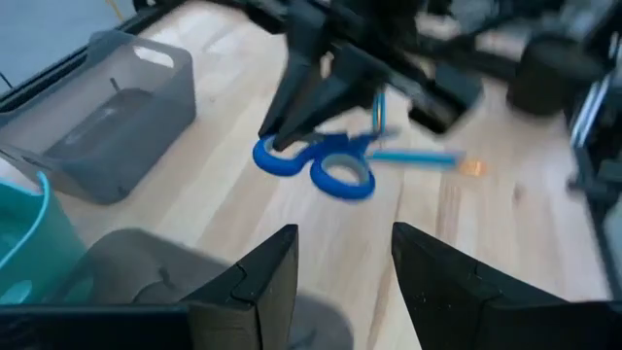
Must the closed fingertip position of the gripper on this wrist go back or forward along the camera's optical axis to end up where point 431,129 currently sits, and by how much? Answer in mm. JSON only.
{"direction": "forward", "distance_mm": 111}

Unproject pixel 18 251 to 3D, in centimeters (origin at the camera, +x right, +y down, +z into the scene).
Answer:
(-16.8, 4.2, 17.8)

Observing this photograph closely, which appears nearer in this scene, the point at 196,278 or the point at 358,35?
the point at 358,35

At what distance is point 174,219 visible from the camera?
0.328 metres

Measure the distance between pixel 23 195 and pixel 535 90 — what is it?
611mm

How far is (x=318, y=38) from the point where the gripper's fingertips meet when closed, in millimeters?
134

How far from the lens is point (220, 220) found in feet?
1.092

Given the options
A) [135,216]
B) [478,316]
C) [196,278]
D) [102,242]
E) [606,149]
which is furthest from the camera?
[606,149]

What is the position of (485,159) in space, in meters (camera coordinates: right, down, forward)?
(0.235, -0.024, 0.427)

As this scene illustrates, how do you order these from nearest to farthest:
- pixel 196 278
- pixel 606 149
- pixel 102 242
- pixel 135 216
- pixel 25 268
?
1. pixel 25 268
2. pixel 102 242
3. pixel 196 278
4. pixel 135 216
5. pixel 606 149

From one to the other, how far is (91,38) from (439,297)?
0.472m

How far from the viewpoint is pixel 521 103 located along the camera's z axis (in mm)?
484

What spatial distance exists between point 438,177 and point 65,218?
1.255 ft

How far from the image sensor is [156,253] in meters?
0.248

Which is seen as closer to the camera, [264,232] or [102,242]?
[102,242]

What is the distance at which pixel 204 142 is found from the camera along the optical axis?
39.8 centimetres

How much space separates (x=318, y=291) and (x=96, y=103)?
0.374 meters

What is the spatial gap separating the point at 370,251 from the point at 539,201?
238 millimetres

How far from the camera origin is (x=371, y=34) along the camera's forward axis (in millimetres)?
192

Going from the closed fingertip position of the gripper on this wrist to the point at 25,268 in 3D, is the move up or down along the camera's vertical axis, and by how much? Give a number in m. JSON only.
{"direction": "down", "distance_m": 0.036}

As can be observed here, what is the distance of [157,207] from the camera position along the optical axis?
334mm

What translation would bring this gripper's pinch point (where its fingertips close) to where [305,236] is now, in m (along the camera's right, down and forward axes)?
(-0.018, 0.043, 0.221)

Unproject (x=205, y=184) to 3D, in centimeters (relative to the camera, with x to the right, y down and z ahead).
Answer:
(-12.3, 0.7, 35.9)

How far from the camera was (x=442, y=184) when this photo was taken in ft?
1.291

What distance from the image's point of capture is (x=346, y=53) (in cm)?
18.4

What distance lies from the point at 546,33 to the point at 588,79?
4.09 inches

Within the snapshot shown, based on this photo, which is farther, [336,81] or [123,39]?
[123,39]
